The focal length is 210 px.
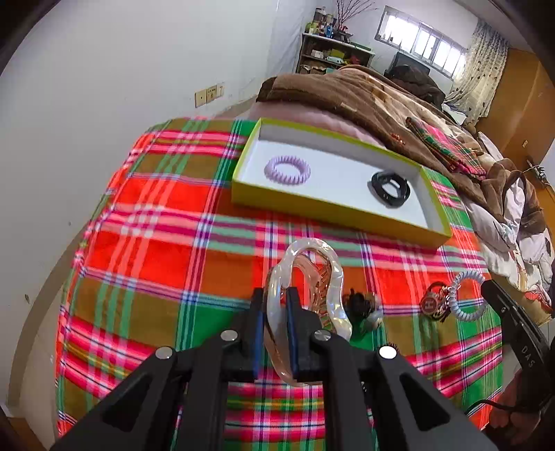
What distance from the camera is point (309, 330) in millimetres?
83

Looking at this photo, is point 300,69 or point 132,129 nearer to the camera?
point 132,129

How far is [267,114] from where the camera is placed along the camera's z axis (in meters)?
0.46

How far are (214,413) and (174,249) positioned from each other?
0.16 metres

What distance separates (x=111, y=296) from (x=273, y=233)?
0.547 feet

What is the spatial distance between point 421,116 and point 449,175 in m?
0.60

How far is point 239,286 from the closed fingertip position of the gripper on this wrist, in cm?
5.3

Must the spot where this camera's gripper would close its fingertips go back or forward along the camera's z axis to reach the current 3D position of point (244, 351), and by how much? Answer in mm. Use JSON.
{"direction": "back", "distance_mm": 58}

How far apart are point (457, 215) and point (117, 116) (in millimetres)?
1070

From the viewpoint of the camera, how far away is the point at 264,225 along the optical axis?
0.21 m

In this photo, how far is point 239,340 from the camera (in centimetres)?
7.6

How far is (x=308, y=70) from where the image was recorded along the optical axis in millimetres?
1713

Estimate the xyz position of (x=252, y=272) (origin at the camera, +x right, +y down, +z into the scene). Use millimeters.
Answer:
(-19, 29, 183)

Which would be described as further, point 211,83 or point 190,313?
point 211,83

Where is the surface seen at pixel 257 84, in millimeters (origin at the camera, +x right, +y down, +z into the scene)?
(-127, -1193, 1337)

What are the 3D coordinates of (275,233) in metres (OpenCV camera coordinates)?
(0.001, -0.006, 0.208)

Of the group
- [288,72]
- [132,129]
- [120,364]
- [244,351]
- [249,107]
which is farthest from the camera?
[288,72]

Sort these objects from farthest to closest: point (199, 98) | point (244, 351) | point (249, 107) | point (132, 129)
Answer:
point (249, 107)
point (199, 98)
point (132, 129)
point (244, 351)

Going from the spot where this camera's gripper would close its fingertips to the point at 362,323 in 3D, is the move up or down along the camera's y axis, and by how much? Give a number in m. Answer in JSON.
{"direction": "down", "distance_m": 0.037}

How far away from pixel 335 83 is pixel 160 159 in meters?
0.53

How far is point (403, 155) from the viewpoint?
17.01 inches

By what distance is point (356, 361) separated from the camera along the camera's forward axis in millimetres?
65

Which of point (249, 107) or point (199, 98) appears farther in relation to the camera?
point (249, 107)

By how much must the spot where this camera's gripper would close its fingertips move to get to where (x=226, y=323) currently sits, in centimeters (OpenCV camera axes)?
(-3.7, 3.1, 2.6)

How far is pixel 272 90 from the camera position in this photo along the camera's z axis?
43.0 centimetres

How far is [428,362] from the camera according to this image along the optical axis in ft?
0.49

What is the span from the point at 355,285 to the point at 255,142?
228 mm
